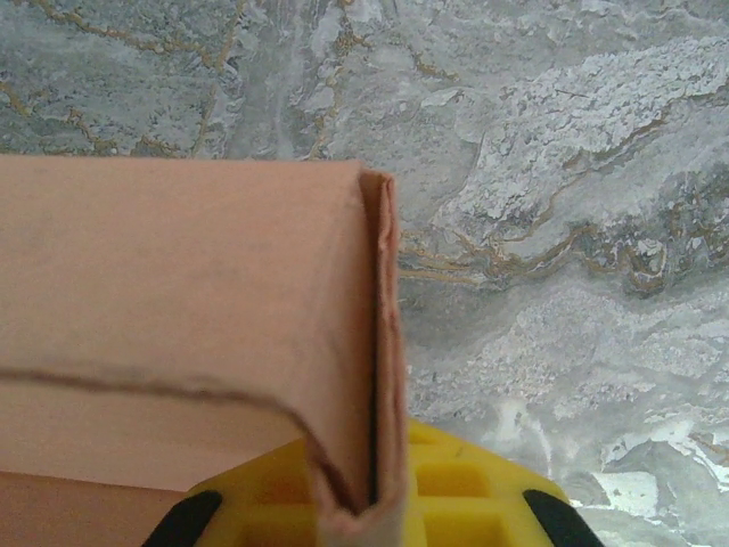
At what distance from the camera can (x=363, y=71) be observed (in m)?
0.153

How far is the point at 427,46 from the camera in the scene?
0.513ft

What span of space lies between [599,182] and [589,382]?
0.081 m

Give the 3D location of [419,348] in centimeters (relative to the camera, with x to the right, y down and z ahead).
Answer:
(2.0, 2.8, 16.6)

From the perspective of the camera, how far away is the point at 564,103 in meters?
0.168

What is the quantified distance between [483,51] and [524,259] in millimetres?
78

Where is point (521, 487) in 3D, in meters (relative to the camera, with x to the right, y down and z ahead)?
(0.022, 0.031, 0.064)

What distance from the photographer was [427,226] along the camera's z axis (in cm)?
16.2

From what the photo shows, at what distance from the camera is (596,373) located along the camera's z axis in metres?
0.182

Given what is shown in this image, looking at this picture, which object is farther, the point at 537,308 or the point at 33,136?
the point at 537,308

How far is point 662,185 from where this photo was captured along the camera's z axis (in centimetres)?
18.0

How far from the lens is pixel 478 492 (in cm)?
6.6

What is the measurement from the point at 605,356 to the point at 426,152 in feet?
0.366

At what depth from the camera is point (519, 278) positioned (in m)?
0.171

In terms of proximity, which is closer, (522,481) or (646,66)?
(522,481)

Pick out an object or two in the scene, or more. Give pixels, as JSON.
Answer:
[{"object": "paper box", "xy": [172, 262]}]

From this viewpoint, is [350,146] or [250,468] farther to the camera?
[350,146]

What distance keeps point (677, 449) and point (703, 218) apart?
10.1 centimetres
